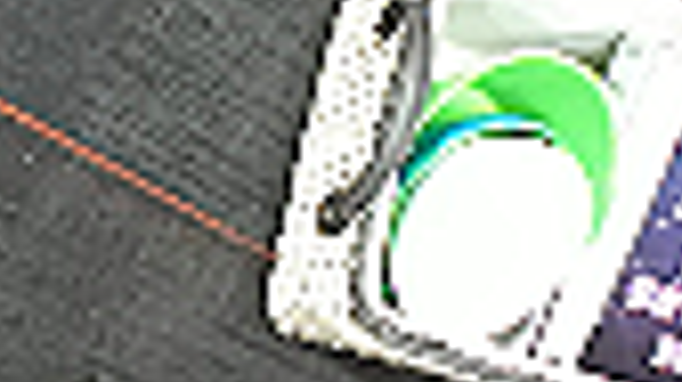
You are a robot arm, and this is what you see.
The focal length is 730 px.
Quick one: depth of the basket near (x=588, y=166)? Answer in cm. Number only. 53.5
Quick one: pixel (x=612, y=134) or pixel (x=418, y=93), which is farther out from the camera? pixel (x=612, y=134)
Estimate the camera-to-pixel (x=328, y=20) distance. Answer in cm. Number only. 60.4
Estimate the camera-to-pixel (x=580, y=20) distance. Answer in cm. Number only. 56.0
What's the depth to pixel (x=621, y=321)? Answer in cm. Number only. 53.8
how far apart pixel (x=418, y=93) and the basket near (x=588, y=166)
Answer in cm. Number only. 21.2
